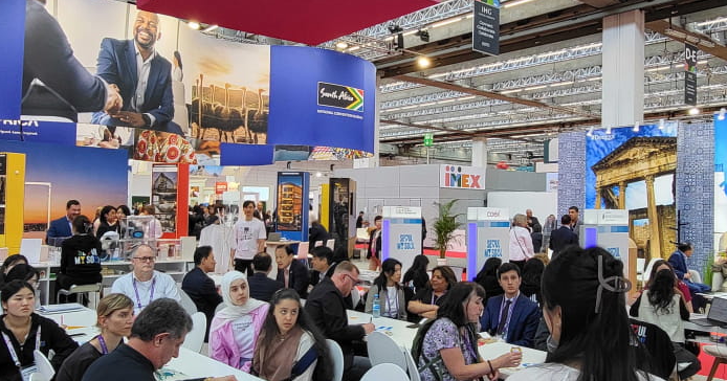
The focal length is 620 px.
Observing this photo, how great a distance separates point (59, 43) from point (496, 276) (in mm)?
5437

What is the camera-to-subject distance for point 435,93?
61.5 feet

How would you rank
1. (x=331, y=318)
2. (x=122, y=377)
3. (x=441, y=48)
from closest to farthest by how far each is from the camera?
1. (x=122, y=377)
2. (x=331, y=318)
3. (x=441, y=48)

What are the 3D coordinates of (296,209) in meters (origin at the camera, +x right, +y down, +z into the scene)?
(-1.53, 0.45, 14.29)

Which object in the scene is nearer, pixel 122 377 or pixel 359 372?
pixel 122 377

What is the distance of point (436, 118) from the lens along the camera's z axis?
2264 cm

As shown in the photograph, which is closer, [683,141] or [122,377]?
[122,377]

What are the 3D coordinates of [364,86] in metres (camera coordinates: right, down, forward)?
(0.01, -1.56, 9.21)

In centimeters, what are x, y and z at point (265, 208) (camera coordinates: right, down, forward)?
(-328, 61, 2083)

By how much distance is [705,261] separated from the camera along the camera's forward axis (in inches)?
380

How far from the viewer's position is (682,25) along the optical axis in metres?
10.7

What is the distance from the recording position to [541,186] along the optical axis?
20663 mm

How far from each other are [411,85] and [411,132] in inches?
302

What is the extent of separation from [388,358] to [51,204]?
11.3 meters

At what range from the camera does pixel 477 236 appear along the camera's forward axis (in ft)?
28.3

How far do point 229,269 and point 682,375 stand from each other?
6846 millimetres

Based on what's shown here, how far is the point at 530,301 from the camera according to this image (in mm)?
4611

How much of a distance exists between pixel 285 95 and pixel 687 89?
7.36 metres

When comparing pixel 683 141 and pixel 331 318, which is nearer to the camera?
pixel 331 318

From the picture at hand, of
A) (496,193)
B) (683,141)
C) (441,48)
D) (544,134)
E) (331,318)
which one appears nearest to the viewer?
(331,318)

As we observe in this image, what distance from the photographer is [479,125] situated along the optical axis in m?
23.5

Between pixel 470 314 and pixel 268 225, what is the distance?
14.7m

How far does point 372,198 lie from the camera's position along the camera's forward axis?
18.0 meters
